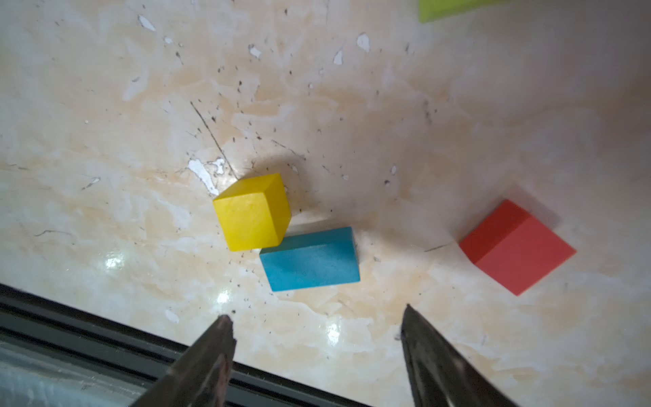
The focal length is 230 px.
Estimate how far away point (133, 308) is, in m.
0.17
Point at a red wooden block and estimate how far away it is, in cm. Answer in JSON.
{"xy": [516, 247], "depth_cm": 9.9}
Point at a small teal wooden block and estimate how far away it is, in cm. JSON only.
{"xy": [311, 259], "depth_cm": 11.6}
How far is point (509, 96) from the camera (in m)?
0.09
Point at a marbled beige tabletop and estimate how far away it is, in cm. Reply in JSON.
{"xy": [106, 123], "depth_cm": 11.9}
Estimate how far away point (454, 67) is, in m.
0.09
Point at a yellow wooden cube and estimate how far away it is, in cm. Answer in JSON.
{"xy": [251, 211], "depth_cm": 9.8}
